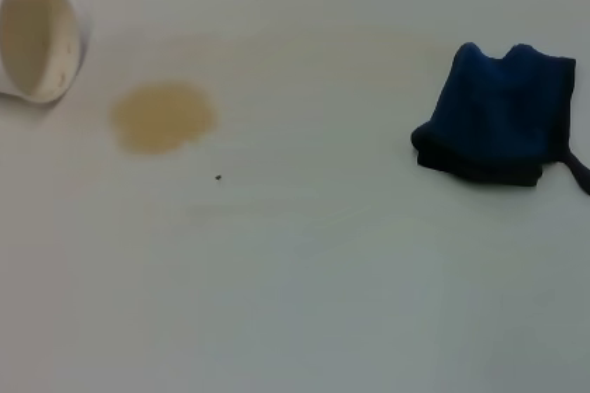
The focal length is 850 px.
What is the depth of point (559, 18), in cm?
67.7
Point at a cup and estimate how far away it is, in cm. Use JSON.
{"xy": [27, 37], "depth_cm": 61.8}
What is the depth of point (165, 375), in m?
0.517
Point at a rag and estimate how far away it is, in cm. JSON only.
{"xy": [500, 117], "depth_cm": 60.8}
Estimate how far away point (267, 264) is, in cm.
55.8
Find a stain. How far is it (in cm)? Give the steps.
Pixel: (165, 114)
Endpoints: (114, 135), (208, 94)
Size in the image = sqrt((208 - 114)^2 + (135 - 94)^2) = 103 px
Actual size ≈ 7.4 cm
Depth = focal length * actual size / size in the image = 850 * 7.4 / 103 = 61.1 cm
